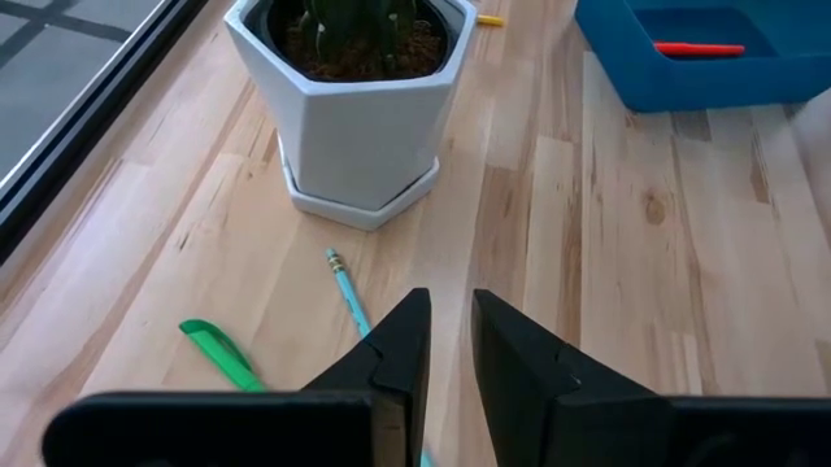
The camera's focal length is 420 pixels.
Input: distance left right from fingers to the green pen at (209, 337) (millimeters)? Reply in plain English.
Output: To line the gripper up with the green pen at (209, 337), it needs to move 145 mm to the left.
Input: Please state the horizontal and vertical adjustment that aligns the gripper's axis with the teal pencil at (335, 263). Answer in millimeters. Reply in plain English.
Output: The sideways and vertical offset from the gripper's axis to the teal pencil at (335, 263) is 71 mm to the left and 68 mm down.
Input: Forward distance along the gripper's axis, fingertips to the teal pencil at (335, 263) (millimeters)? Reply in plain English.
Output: In the pointing direction, the distance still to close between the jaws and the teal pencil at (335, 263) is 187 mm.
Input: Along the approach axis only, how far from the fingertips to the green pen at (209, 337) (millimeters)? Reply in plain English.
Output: Only counting the approach direction, the green pen at (209, 337) is forward of the fingertip plane by 134 mm.
